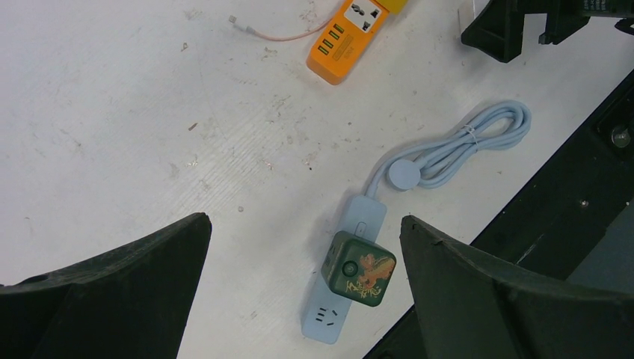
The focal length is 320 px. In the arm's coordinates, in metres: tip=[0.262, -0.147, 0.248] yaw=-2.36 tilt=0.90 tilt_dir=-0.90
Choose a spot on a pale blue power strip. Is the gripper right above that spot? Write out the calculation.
Pale blue power strip: at (364, 213)
Where the gripper would land: (283, 199)
Error right in the picture ≈ 0.092 m
Error up in the picture ≈ -0.014 m
Picture right, in the arm's axes = (cos(yaw), sin(yaw)) = (cos(-2.36), sin(-2.36)) = (-0.710, -0.704)
Picture up, in the arm's axes = (-sin(yaw), cos(yaw)) = (0.704, -0.710)
Move = error right * picture right + error up * picture up = 0.092 * (-0.710, -0.704) + (-0.014) * (0.704, -0.710) = (-0.075, -0.055) m
Goal = tip + move = (0.262, -0.147) + (-0.075, -0.055) = (0.187, -0.202) m
Length of the move = sqrt((-0.075)^2 + (-0.055)^2) = 0.093 m
Lined up (within 0.02 m)? 0.093 >= 0.02, so no
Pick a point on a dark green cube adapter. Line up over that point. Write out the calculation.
Dark green cube adapter: at (357, 268)
Where the gripper would land: (283, 199)
Error right in the picture ≈ 0.068 m
Error up in the picture ≈ -0.062 m
Picture right, in the arm's axes = (cos(yaw), sin(yaw)) = (cos(-2.36), sin(-2.36)) = (-0.710, -0.704)
Picture up, in the arm's axes = (-sin(yaw), cos(yaw)) = (0.704, -0.710)
Move = error right * picture right + error up * picture up = 0.068 * (-0.710, -0.704) + (-0.062) * (0.704, -0.710) = (-0.092, -0.004) m
Goal = tip + move = (0.262, -0.147) + (-0.092, -0.004) = (0.170, -0.151) m
Length of the move = sqrt((-0.092)^2 + (-0.004)^2) = 0.092 m
Lined up already (within 0.02 m)? 0.092 >= 0.02, so no
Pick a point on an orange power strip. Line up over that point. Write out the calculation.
Orange power strip: at (346, 37)
Where the gripper would land: (283, 199)
Error right in the picture ≈ 0.067 m
Error up in the picture ≈ 0.186 m
Picture right, in the arm's axes = (cos(yaw), sin(yaw)) = (cos(-2.36), sin(-2.36)) = (-0.710, -0.704)
Picture up, in the arm's axes = (-sin(yaw), cos(yaw)) = (0.704, -0.710)
Move = error right * picture right + error up * picture up = 0.067 * (-0.710, -0.704) + 0.186 * (0.704, -0.710) = (0.083, -0.179) m
Goal = tip + move = (0.262, -0.147) + (0.083, -0.179) = (0.345, -0.326) m
Length of the move = sqrt(0.083^2 + (-0.179)^2) = 0.197 m
Lined up already (within 0.02 m)? 0.197 >= 0.02, so no
